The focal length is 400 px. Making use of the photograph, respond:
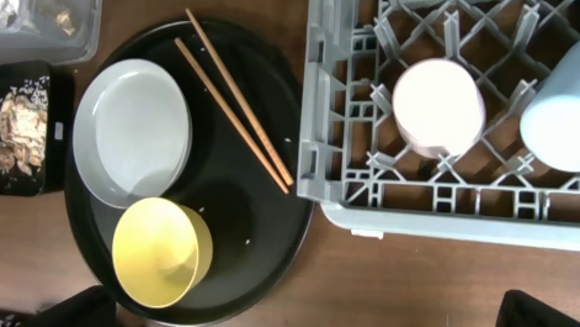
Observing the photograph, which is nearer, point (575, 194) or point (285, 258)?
point (575, 194)

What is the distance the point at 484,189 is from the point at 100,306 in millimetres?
337

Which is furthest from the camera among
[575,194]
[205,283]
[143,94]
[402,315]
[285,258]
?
[143,94]

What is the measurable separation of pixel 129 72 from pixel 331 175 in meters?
0.309

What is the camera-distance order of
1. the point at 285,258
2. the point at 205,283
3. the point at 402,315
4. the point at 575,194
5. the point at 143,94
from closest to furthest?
the point at 575,194
the point at 402,315
the point at 285,258
the point at 205,283
the point at 143,94

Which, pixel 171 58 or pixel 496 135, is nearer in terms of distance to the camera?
pixel 496 135

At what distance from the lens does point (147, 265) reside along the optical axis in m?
0.484

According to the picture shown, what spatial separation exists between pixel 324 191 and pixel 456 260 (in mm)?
146

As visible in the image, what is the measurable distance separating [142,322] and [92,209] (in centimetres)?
16.6

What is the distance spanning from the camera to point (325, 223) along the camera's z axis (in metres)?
0.422

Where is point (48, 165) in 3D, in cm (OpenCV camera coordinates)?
(-32.5, 0.3, 54.7)

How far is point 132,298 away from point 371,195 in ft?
0.965

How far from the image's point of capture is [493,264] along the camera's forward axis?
35.7 centimetres

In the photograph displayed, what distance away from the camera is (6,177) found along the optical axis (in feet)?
2.037

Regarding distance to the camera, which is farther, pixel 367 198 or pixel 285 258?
pixel 285 258

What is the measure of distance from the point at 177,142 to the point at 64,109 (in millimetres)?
196

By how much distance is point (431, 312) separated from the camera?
1.230 feet

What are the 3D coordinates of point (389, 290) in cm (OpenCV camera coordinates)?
(9.9, 12.6, 39.2)

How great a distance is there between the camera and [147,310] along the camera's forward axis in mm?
496

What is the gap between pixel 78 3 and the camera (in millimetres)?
549

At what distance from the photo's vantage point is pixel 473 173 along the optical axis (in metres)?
0.358

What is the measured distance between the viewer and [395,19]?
397 millimetres

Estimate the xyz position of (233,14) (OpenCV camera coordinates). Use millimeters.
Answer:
(-68, -181, 487)
